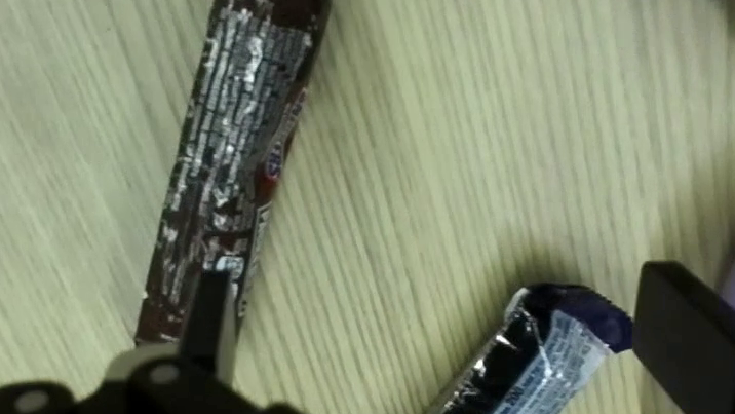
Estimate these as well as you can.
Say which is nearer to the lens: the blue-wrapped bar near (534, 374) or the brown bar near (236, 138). brown bar
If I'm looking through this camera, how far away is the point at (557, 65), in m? 0.236
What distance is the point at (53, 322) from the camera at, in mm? 241
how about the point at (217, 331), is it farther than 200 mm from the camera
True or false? false
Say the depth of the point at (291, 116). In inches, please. 8.3
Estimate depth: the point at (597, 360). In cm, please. 26.1
